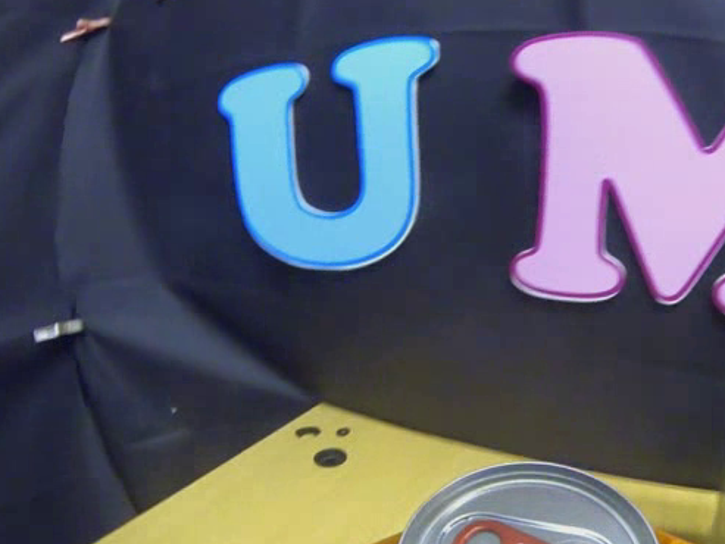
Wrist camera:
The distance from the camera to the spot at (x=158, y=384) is 879 mm.
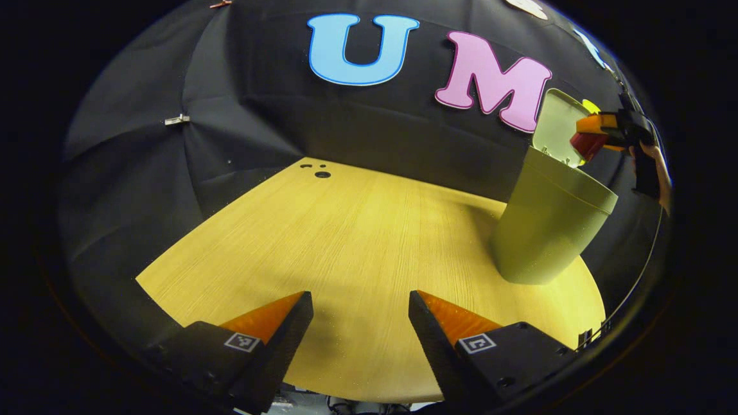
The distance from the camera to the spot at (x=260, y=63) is 487 mm.
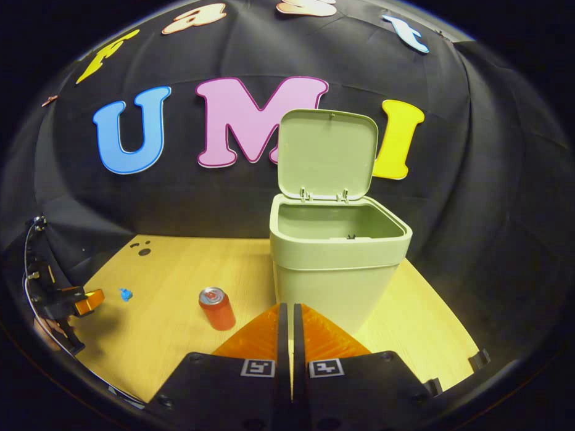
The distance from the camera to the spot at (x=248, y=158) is 527 mm.
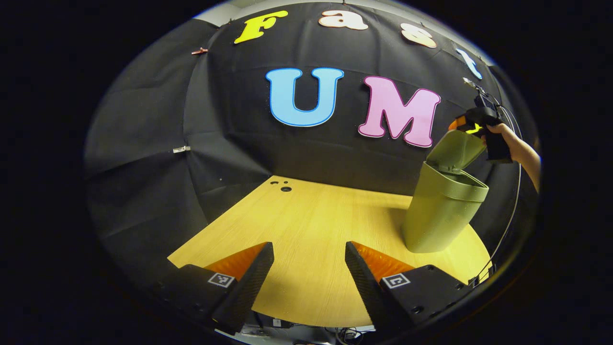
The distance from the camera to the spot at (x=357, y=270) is 105 mm.
